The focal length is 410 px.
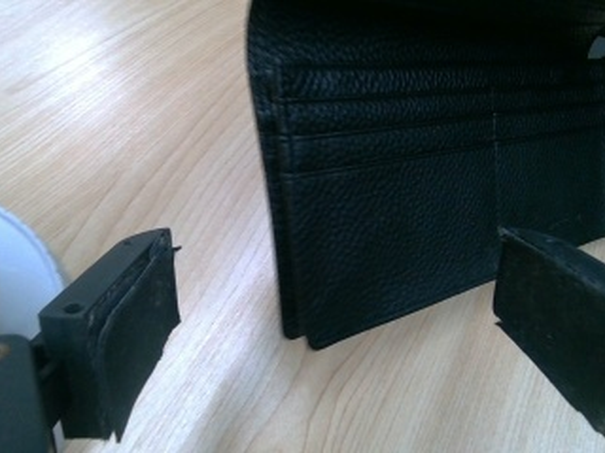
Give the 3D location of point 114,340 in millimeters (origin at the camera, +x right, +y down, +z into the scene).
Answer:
(-33, 20, 70)

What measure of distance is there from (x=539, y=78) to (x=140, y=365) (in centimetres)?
18.0

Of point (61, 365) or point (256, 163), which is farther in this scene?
point (256, 163)

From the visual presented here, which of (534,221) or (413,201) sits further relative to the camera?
(534,221)

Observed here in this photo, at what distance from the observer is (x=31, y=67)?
0.775 feet

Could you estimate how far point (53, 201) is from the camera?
19.3 cm

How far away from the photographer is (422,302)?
14.6 cm

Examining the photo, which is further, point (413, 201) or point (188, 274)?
point (188, 274)

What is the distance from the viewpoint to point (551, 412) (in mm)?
168

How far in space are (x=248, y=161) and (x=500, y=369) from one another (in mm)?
153

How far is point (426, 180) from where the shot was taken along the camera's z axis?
0.463ft

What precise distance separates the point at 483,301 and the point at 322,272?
105mm

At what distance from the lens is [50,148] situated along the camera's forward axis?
0.208m

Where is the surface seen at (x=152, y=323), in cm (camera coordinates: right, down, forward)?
(-3.2, 2.1, 8.5)

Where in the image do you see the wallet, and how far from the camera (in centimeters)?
[447,178], 14.6 centimeters

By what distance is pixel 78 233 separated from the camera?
0.185m

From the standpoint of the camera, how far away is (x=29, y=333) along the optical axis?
148 mm

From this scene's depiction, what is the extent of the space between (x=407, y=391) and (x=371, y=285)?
0.061 meters
